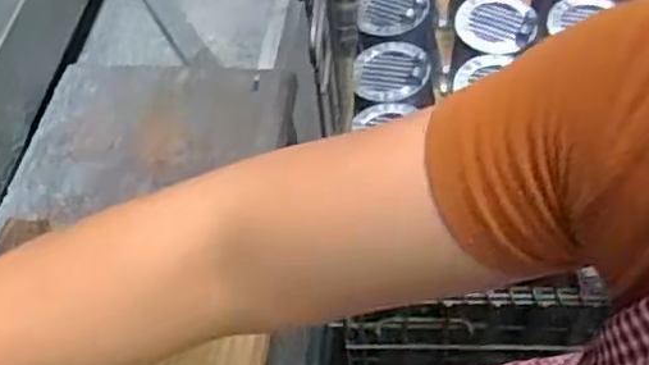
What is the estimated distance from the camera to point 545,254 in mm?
299

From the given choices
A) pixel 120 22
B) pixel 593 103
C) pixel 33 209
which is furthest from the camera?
pixel 120 22

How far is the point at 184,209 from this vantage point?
0.36 meters

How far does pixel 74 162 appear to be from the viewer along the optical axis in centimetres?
61.9

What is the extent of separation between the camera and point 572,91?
278mm

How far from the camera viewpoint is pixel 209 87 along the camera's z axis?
2.081ft

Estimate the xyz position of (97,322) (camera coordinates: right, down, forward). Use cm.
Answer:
(-10.1, 6.2, 36.1)

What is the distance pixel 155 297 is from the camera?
359 mm

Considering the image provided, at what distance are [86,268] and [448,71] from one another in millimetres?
637

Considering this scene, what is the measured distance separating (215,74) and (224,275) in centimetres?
32.2

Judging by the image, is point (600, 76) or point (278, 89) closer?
point (600, 76)

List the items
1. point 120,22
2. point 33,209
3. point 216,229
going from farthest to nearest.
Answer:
point 120,22 > point 33,209 > point 216,229

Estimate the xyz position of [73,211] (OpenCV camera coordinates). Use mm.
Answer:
(-186, 22, 597)

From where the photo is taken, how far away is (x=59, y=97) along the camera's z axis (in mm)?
674

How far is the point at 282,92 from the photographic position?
629 millimetres

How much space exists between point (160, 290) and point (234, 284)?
0.03 m

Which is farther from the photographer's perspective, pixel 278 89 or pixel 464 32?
pixel 464 32

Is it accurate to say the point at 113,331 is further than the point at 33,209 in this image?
No

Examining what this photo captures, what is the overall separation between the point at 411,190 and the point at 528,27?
1.907 ft

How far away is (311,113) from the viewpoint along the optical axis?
2.164ft

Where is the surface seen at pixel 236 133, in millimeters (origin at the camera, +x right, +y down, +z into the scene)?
(-67, -37, 609)

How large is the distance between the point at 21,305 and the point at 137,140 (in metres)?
0.28

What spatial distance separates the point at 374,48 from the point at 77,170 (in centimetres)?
36.8
